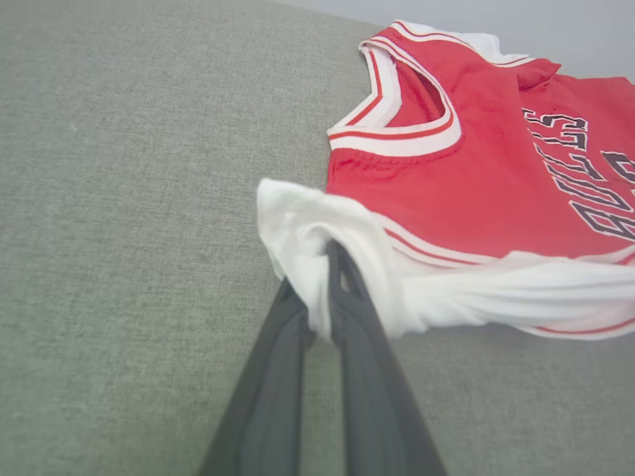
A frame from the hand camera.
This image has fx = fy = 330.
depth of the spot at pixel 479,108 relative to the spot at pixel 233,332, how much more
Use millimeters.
I'd say 113 millimetres.
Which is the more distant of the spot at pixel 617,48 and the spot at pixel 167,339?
It would be the spot at pixel 617,48.
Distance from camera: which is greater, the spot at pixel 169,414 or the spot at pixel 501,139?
That would be the spot at pixel 501,139.
